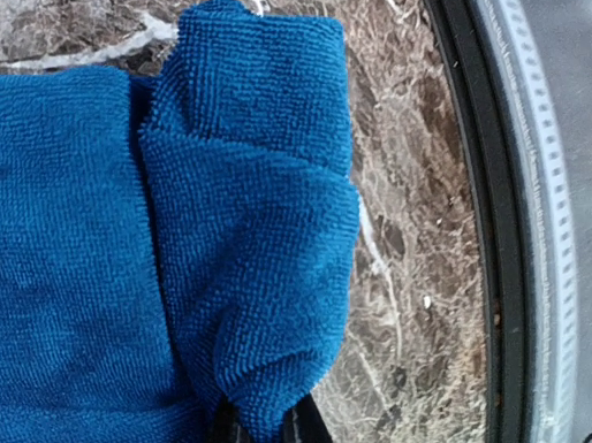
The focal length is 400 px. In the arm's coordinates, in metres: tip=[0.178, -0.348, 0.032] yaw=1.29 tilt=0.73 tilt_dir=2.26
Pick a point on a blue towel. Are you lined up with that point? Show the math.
Blue towel: pixel (124, 247)
Where the gripper would land if lowered vertically: (237, 375)
Gap right in the picture ≈ -0.035 m
Gap up in the picture ≈ 0.039 m
Picture right, in the arm's axes = (cos(yaw), sin(yaw)) = (cos(1.29), sin(1.29)) = (0.277, 0.961)
Picture up, in the arm's axes = (-sin(yaw), cos(yaw)) = (-0.961, 0.277)
Move = gap right × picture right + gap up × picture up = -0.035 × (0.277, 0.961) + 0.039 × (-0.961, 0.277) = (-0.047, -0.023) m
Goal = tip + move = (0.178, -0.348) + (-0.047, -0.023) = (0.131, -0.371) m
Length of the move = √((-0.047)² + (-0.023)²) = 0.052 m
Lined up (within 0.02 m)? 0.052 ≥ 0.02, so no
